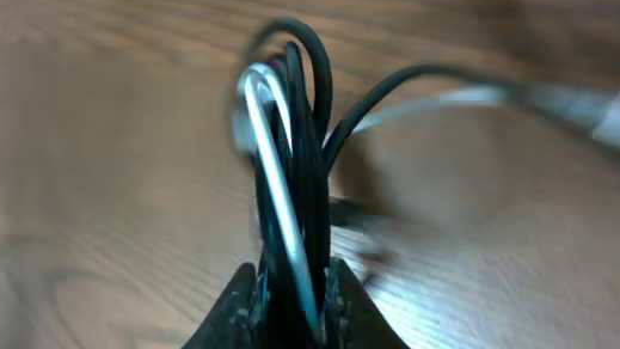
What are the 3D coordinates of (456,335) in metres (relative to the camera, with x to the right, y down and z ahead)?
(0.073, 0.081, 0.203)

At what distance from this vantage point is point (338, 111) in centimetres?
23.2

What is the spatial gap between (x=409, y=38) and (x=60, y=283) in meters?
0.349

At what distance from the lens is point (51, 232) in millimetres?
342

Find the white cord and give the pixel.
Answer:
[268, 138]

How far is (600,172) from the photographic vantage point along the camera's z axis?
18.1cm

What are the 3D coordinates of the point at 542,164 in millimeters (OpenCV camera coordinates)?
(109, -5, 190)

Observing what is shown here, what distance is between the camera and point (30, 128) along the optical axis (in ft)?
1.192

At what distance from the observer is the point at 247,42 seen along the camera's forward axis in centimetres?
26.1

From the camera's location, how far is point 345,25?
0.760 ft

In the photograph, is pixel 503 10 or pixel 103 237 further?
pixel 103 237

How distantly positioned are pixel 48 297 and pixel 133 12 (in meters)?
0.267

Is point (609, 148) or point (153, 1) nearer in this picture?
point (609, 148)

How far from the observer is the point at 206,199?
0.887 feet

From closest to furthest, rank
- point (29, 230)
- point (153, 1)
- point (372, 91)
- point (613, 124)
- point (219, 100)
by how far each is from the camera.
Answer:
point (613, 124)
point (372, 91)
point (219, 100)
point (153, 1)
point (29, 230)

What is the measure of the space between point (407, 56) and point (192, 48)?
0.158 m

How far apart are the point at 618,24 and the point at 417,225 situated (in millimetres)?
128

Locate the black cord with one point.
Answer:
(323, 75)

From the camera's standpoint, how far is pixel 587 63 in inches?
7.23

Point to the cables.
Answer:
(293,152)
